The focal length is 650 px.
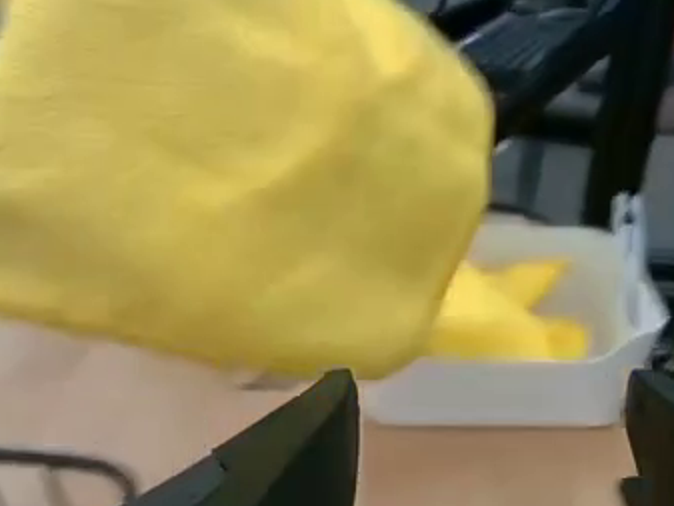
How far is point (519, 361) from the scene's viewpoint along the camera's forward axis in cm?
38.1

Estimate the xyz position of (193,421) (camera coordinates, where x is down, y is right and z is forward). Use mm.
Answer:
(108, -91, 427)

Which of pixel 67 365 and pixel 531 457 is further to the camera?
pixel 67 365

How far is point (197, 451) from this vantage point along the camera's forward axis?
40.4 cm

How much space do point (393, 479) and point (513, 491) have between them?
7.1 cm

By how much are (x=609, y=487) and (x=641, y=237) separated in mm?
193

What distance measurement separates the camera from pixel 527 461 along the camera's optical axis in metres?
0.380

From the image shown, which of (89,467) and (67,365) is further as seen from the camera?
(67,365)

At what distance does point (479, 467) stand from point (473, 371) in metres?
0.059

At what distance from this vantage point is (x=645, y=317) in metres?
0.388

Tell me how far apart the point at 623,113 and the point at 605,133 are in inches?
0.78

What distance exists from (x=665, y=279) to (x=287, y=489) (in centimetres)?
55.8

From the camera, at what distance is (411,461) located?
38.6cm

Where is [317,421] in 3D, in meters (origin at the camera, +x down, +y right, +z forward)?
(0.022, -0.002, 0.084)

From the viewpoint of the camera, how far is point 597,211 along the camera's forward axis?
1.595 feet

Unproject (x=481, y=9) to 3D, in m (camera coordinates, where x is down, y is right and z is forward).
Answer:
(-0.417, 0.248, 1.114)

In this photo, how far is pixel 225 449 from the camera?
3.09 inches

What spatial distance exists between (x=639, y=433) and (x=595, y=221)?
1.404 ft

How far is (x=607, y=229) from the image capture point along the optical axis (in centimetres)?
48.7

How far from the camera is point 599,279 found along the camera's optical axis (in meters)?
0.463
